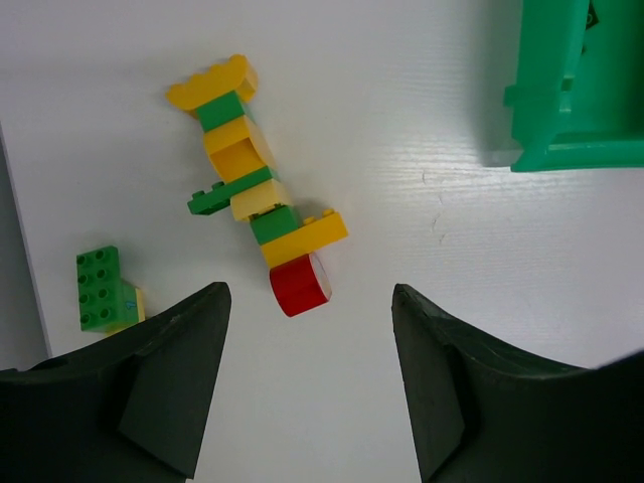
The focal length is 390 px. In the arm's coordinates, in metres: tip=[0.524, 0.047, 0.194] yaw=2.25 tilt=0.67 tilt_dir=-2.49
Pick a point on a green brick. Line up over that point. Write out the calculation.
Green brick: pixel (280, 221)
Spot straight below the gripper: (314, 228)
Gap right in the image ~ -0.025 m
Gap up in the image ~ 0.004 m
Image right, in the arm's axes = (cos(yaw), sin(yaw)) = (cos(2.25), sin(2.25)) = (-0.628, 0.778)
Image up, in the arm's axes = (-sin(yaw), cos(yaw)) = (-0.778, -0.628)
Move = gap right * image right + gap up * image up = -0.025 * (-0.628, 0.778) + 0.004 * (-0.778, -0.628) = (0.013, -0.022) m
Target = tip + move = (0.524, 0.047) + (0.013, -0.022) = (0.537, 0.025) m
Distance to move = sqrt(0.013**2 + (-0.022)**2) = 0.026 m
Already lined up (within 0.02 m)? 0.026 >= 0.02, so no
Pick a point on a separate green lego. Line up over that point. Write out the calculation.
Separate green lego: pixel (111, 306)
Spot straight below the gripper: (314, 228)
Gap right in the image ~ -0.158 m
Gap up in the image ~ -0.060 m
Image right, in the arm's axes = (cos(yaw), sin(yaw)) = (cos(2.25), sin(2.25)) = (-0.628, 0.778)
Image up, in the arm's axes = (-sin(yaw), cos(yaw)) = (-0.778, -0.628)
Move = gap right * image right + gap up * image up = -0.158 * (-0.628, 0.778) + (-0.060) * (-0.778, -0.628) = (0.146, -0.085) m
Target = tip + move = (0.524, 0.047) + (0.146, -0.085) = (0.670, -0.038) m
Distance to move = sqrt(0.146**2 + (-0.085)**2) = 0.169 m
Already lined up (within 0.02 m)? 0.169 >= 0.02, so no
